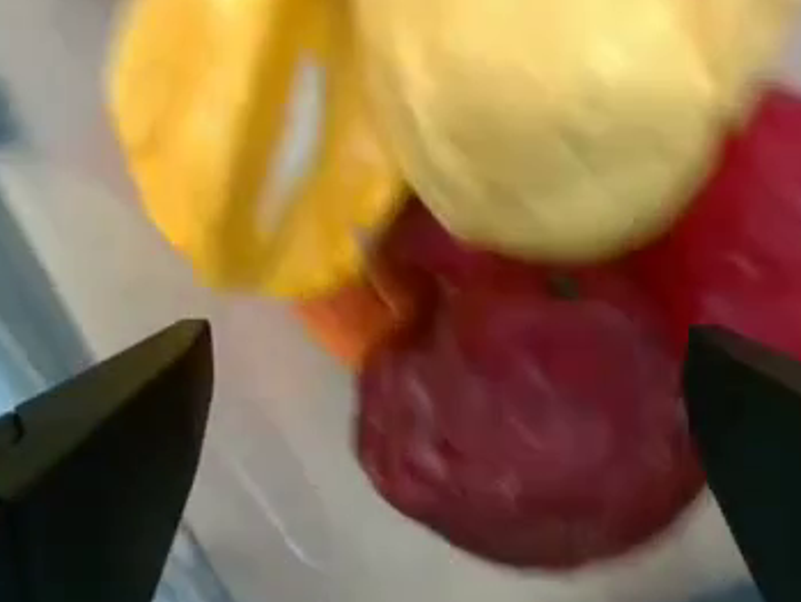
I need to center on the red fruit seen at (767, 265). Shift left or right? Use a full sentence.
Measured against the claw, the red fruit seen at (767, 265) lies right.
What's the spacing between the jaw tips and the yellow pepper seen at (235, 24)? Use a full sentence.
The gap from the gripper tips to the yellow pepper seen at (235, 24) is around 3.0 inches.
